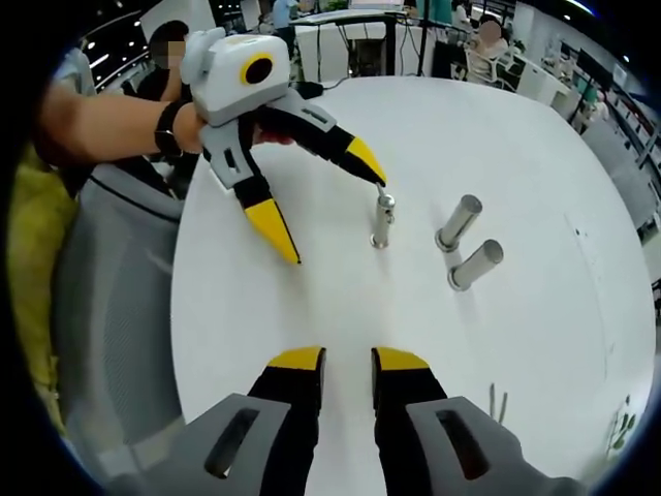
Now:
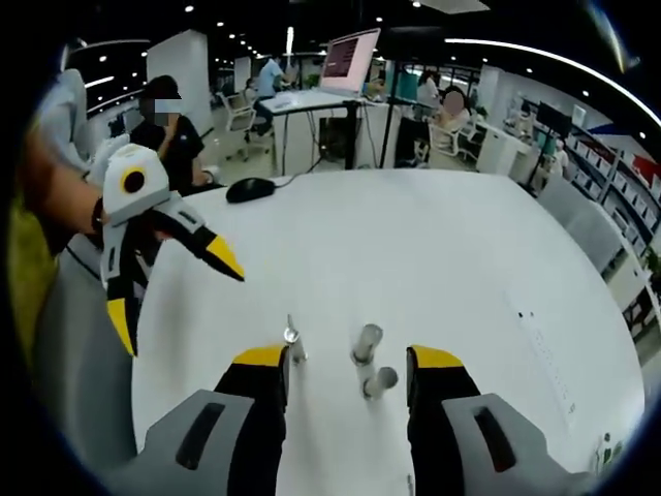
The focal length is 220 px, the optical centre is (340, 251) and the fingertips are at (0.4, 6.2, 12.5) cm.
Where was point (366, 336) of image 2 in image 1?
[463, 208]
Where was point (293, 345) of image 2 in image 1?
[385, 214]
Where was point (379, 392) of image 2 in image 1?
[469, 281]
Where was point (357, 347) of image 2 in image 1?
[447, 226]
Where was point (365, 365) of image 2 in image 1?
[450, 251]
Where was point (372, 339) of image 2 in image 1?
[469, 213]
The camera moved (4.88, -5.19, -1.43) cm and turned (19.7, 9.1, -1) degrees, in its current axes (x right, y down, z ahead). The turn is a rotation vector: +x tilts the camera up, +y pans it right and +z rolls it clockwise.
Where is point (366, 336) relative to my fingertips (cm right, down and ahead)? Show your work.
Same point in image 1: (463, 208)
Lens distortion: too large to triangulate
Estimated depth: about 17.7 cm
Right of the camera: about 2.2 cm
Down from the camera: about 7.3 cm
From the fingertips = (right, down, depth) - fingertips = (2.2, 7.3, 17.7) - (0.4, 6.2, 12.5) = (1.8, 1.1, 5.2) cm
Is that point where the fingertips would close? no
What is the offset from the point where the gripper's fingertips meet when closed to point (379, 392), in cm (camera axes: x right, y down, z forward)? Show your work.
Same point in image 1: (469, 281)
Lens distortion: too large to triangulate
Estimated depth: about 16.2 cm
Right of the camera: about 3.4 cm
Down from the camera: about 12.3 cm
From the fingertips = (right, down, depth) - fingertips = (3.4, 12.3, 16.2) - (0.4, 6.2, 12.5) = (3.0, 6.1, 3.7) cm
Is that point where the fingertips would close? no
